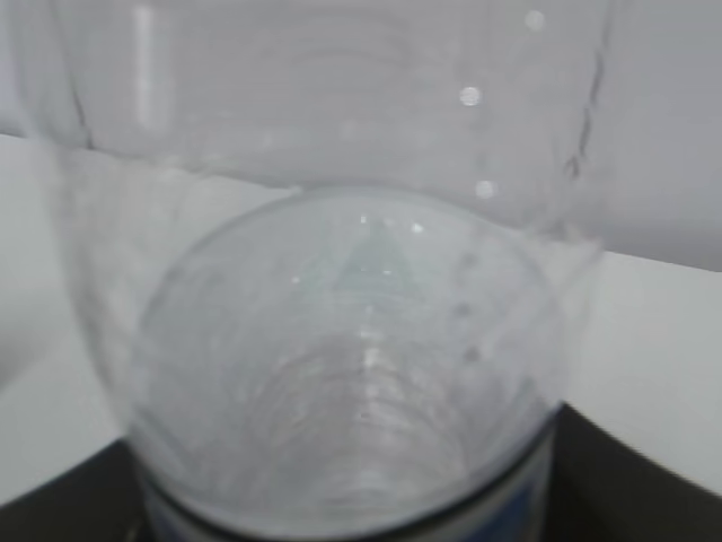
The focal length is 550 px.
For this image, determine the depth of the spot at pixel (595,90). 33.8 centimeters
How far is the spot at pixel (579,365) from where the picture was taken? 26.5 centimeters
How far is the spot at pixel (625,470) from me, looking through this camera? 7.0 centimeters
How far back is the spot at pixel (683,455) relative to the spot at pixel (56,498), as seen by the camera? 15.7 centimeters
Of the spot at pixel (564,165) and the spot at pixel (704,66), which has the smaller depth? the spot at pixel (704,66)
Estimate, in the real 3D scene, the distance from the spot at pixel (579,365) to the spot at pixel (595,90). 17.2 centimeters
